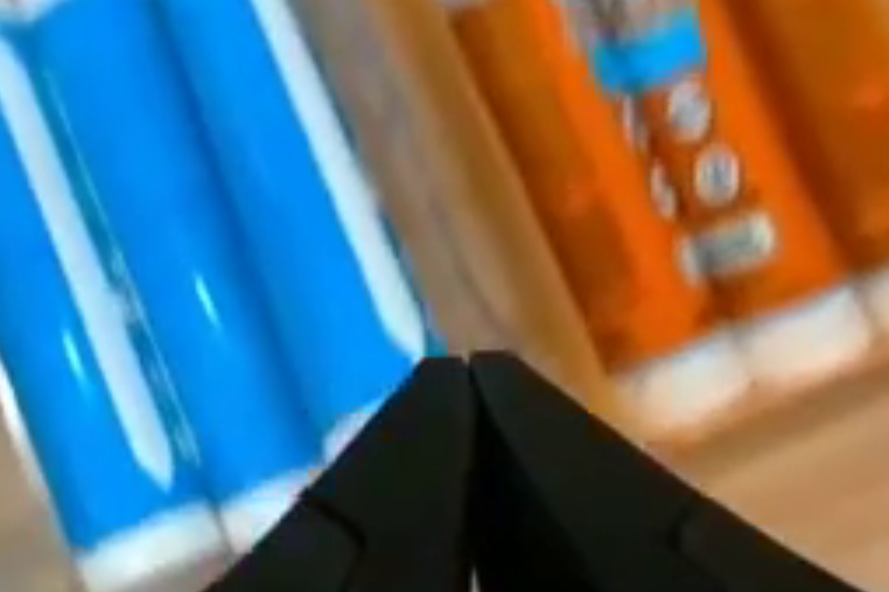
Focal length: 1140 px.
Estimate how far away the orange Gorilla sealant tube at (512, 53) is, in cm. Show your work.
True span ≈ 3.8 cm
Edge pixels: (470, 73), (572, 27)
Apparent span = √((572 − 470)² + (73 − 27)²) = 112 px
Depth = focal length × true span / apparent span = 1140 × 3.8 / 112 = 38.7 cm
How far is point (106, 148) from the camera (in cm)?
38.4
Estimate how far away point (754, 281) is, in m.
0.39
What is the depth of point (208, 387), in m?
0.36
